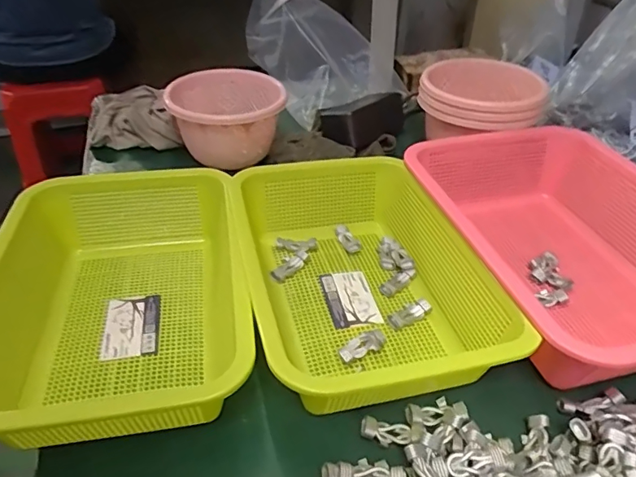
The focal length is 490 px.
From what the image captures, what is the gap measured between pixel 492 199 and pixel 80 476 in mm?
467

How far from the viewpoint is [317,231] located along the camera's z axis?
52.4 centimetres

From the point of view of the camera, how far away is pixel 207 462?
333 millimetres

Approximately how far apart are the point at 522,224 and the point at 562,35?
39.3 centimetres

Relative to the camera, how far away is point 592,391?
38.0 cm

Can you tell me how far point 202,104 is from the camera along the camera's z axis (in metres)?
0.659

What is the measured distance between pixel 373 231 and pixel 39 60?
46.43 inches

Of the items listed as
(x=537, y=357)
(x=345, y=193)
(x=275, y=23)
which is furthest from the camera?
(x=275, y=23)

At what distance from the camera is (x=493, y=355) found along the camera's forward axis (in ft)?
1.058

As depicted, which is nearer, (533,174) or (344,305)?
(344,305)

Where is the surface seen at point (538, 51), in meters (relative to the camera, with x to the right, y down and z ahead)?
(0.341, -0.288, 0.763)

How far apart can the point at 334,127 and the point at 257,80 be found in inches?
4.73

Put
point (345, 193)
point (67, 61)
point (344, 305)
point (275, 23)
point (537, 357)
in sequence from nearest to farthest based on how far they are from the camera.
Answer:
1. point (537, 357)
2. point (344, 305)
3. point (345, 193)
4. point (275, 23)
5. point (67, 61)

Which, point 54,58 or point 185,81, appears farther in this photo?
point 54,58

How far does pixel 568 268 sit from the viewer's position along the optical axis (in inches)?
19.28

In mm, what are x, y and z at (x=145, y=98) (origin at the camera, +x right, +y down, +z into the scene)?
(-233, -188, 668)

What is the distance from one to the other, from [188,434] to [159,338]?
9.5 cm

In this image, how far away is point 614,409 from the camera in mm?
359

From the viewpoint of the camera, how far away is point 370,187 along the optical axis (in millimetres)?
525

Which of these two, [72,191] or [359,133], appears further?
[359,133]

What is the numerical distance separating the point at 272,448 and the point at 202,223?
24.5cm

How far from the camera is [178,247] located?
0.502 m

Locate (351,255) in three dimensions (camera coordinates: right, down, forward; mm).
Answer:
(34, 17, 499)
